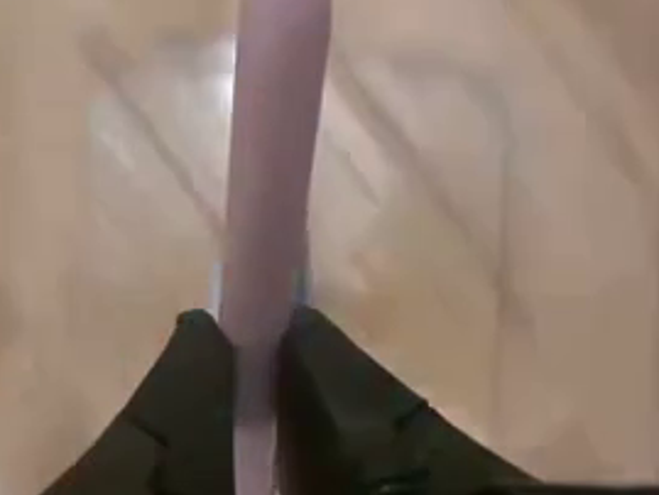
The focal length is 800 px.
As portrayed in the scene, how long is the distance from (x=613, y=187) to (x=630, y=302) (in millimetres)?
40

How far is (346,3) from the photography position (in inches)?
11.34

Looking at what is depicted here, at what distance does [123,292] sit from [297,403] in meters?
0.200

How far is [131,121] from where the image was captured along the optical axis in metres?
0.274

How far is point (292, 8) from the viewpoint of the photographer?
9.5 cm

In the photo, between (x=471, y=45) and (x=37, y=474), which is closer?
(x=37, y=474)

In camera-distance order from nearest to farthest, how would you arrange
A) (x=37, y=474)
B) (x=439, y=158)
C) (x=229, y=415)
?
(x=229, y=415) → (x=37, y=474) → (x=439, y=158)

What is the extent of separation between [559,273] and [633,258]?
26mm

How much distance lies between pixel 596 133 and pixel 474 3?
0.205 ft

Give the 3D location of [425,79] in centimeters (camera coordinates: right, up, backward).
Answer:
(3.2, 6.0, -29.2)

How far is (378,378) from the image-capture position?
3.39 inches

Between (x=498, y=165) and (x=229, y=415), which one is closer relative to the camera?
(x=229, y=415)

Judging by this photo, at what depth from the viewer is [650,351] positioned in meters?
0.304

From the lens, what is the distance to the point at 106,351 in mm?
271

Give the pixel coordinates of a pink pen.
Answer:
(273, 52)

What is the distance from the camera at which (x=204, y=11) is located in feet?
0.916

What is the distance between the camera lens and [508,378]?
0.968 ft

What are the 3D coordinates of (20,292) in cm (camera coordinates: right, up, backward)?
(-10.8, -1.6, -26.6)
